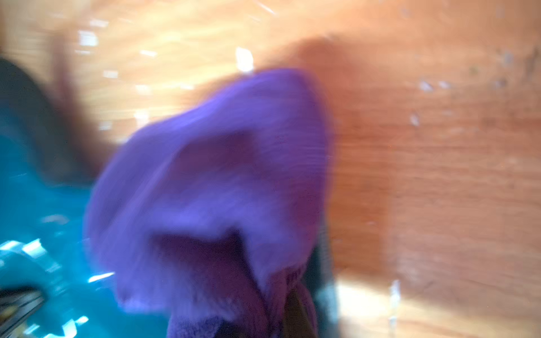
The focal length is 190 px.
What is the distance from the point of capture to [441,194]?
0.088m

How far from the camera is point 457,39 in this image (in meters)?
0.081

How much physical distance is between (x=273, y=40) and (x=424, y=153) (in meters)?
0.098

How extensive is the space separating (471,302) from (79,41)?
34.7cm

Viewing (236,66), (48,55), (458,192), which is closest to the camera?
(458,192)

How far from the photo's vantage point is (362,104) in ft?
0.320

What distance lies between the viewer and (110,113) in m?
0.179

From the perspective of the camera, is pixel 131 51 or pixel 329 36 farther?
pixel 131 51

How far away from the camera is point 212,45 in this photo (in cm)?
12.9

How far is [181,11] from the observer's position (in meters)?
0.137

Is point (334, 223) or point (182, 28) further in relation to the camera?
point (182, 28)

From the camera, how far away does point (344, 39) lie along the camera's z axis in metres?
0.098

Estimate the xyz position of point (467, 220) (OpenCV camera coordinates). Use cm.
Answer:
(9.1, 2.2, 8.5)

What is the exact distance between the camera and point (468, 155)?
8.3 centimetres

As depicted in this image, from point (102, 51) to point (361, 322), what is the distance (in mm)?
283

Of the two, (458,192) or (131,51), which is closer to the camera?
(458,192)

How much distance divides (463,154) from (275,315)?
0.102 meters

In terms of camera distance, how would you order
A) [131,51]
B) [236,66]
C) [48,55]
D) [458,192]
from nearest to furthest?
[458,192], [236,66], [131,51], [48,55]

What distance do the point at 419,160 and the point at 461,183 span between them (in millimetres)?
19

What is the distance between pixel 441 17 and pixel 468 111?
0.040 m

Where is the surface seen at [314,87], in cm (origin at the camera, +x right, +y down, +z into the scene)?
(2.7, -4.1, 10.5)

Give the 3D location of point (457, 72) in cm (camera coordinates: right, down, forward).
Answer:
(8.4, -3.8, 8.2)

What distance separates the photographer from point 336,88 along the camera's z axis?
0.101m
